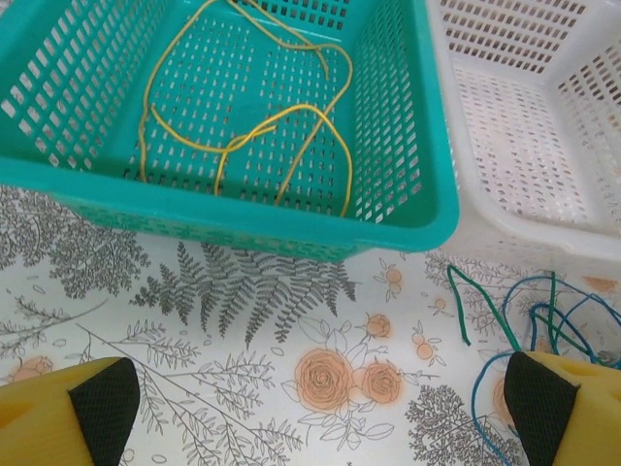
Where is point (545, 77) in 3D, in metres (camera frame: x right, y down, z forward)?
(0.297, -0.200, 0.478)

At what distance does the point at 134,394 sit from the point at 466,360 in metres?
0.253

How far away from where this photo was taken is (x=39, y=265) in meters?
0.246

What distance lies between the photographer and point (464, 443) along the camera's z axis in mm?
253

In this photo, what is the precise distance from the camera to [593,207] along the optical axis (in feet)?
1.282

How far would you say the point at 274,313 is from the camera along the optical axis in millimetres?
267

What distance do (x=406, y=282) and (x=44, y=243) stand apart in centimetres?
26.4

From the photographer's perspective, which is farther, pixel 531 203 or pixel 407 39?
pixel 531 203

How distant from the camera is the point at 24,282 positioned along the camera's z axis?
239 mm

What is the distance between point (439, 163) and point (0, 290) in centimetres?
28.2

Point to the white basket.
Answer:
[505, 238]

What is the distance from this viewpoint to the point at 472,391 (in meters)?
0.272

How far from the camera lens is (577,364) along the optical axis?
82 mm

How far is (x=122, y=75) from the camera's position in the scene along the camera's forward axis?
30.6cm

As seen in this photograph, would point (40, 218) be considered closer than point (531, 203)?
Yes

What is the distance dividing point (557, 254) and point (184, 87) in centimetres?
34.5

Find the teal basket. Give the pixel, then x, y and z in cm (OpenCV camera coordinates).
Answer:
(243, 221), at (-3.3, -0.5, 17.6)

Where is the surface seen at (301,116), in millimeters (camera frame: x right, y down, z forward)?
(-12, -111, 360)

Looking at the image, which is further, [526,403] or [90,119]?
[90,119]
